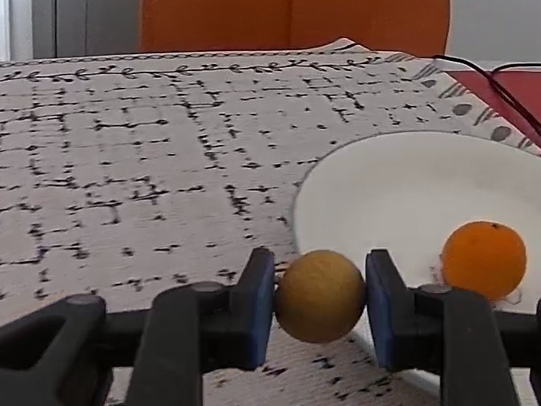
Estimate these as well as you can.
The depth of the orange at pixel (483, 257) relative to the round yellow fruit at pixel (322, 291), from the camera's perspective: farther.
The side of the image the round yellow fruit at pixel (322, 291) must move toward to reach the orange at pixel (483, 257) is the right.
